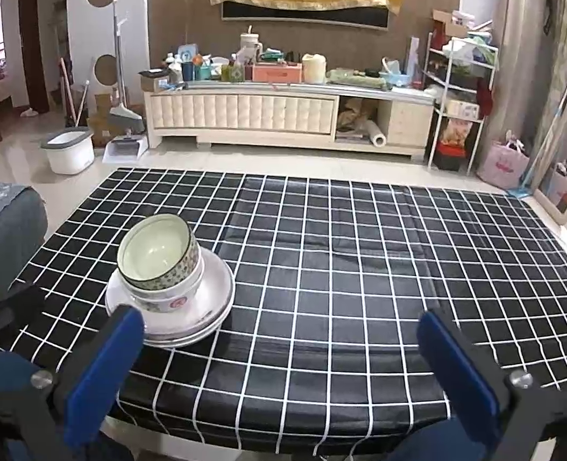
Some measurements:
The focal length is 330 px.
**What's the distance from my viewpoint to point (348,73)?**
1791 millimeters

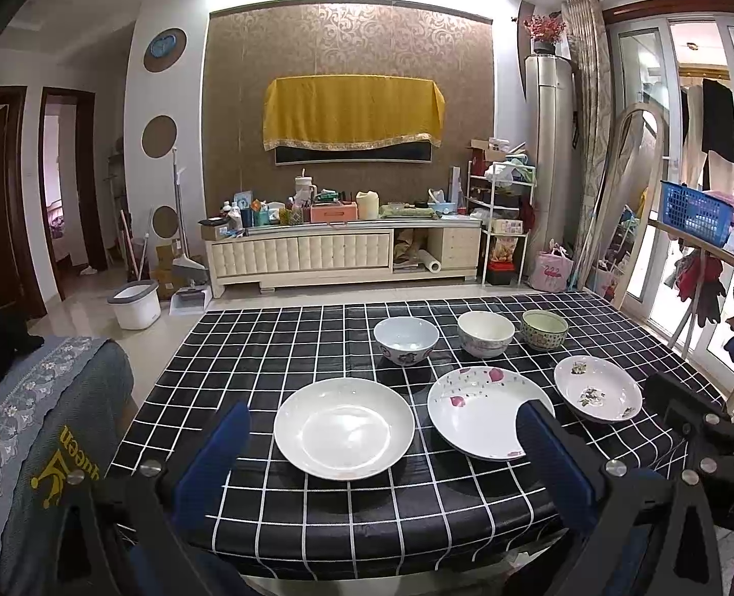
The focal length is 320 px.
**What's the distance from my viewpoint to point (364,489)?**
317 millimeters

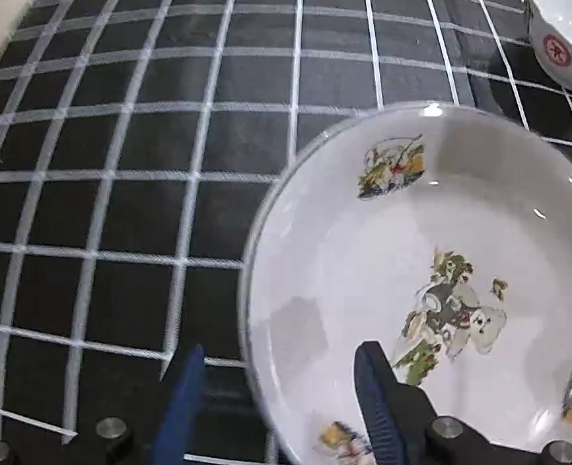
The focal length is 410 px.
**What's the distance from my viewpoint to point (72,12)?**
270 millimeters

